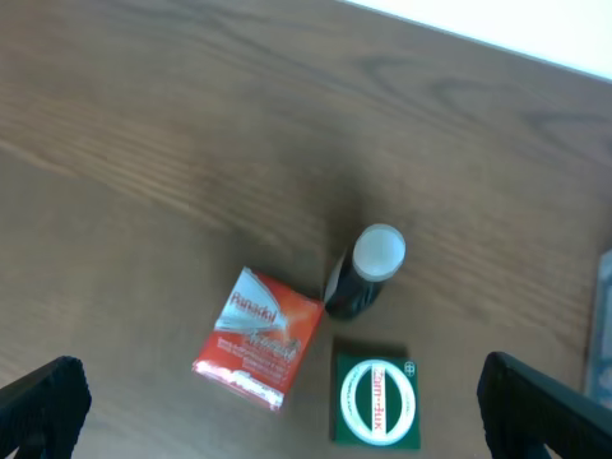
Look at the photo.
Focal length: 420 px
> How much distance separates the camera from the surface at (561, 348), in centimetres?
37.5
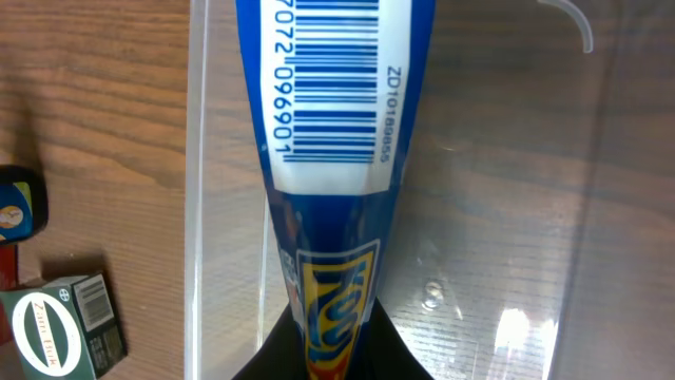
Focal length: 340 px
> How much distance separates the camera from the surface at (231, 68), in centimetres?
18.4
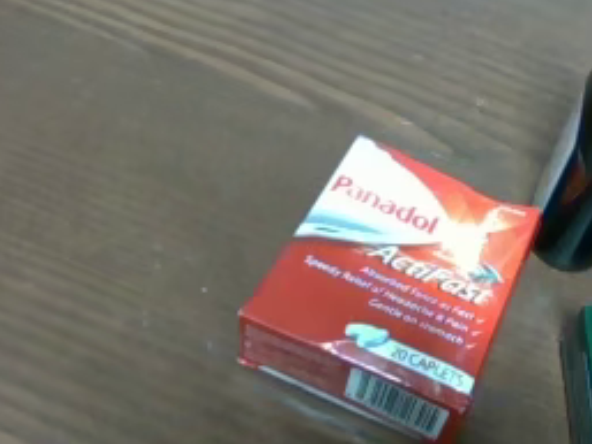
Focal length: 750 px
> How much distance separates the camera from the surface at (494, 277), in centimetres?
23.3
